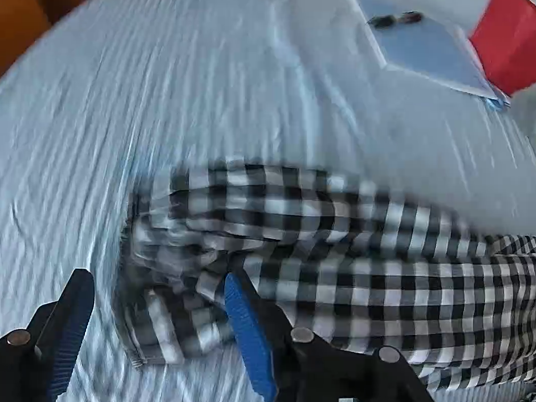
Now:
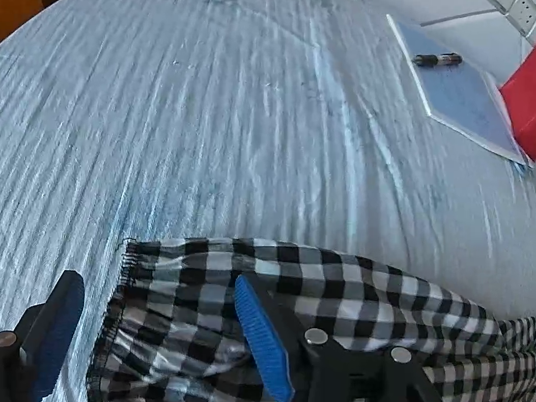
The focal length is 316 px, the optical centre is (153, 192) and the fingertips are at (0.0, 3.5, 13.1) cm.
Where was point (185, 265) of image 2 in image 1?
[173, 190]
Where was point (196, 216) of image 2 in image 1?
[182, 160]
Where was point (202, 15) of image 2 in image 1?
[180, 15]
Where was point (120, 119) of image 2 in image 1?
[123, 101]
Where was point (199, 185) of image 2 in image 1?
[183, 140]
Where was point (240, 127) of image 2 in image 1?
[213, 95]
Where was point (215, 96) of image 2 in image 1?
[192, 75]
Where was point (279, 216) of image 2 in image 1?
[247, 152]
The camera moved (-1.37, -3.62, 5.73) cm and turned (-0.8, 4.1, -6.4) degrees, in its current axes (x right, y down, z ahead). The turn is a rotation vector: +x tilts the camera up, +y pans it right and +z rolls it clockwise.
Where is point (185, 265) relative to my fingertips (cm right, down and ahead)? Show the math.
Same point in image 1: (173, 190)
Lens distortion: small
Without the rotation = (173, 190) rotated by (0.8, -4.1, 6.4) degrees = (151, 187)
Parallax in y = 187 - 265 = -78 px
Pixels from centre = 187 - 192 = -5 px
Depth = (focal length * move down - pixels from centre * move ahead) / parallax = (316 * (-3.62) - (-5) * 5.73) / (-78) = (-1143.92 - (-28.65)) / (-78) = -1115.27 / (-78) = 14.3 cm
Right of the camera = (x - centre x) * depth / focal length = (185 - 153) * 14.3 / 316 = 1.4 cm
Down from the camera = (y - centre y) * depth / focal length = (265 - 192) * 14.3 / 316 = 3.3 cm
From the fingertips = (right, down, depth) - fingertips = (1.4, 3.3, 14.3) - (0.0, 3.5, 13.1) = (1.4, -0.2, 1.2) cm
Is that point where the fingertips would close? maybe
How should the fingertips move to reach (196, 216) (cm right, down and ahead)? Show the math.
Same point in image 1: (182, 160)
Lens distortion: small
Without the rotation = (182, 160) rotated by (0.8, -4.1, 6.4) degrees = (163, 158)
Parallax in y = 158 - 216 = -58 px
Pixels from centre = 158 - 192 = -34 px
Depth = (focal length * move down - pixels from centre * move ahead) / parallax = (316 * (-3.62) - (-34) * 5.73) / (-58) = (-1143.92 - (-194.82)) / (-58) = -949.1 / (-58) = 16.4 cm
Right of the camera = (x - centre x) * depth / focal length = (196 - 153) * 16.4 / 316 = 2.2 cm
Down from the camera = (y - centre y) * depth / focal length = (216 - 192) * 16.4 / 316 = 1.2 cm
From the fingertips = (right, down, depth) - fingertips = (2.2, 1.2, 16.4) - (0.0, 3.5, 13.1) = (2.2, -2.3, 3.3) cm
Is that point where the fingertips would close? no
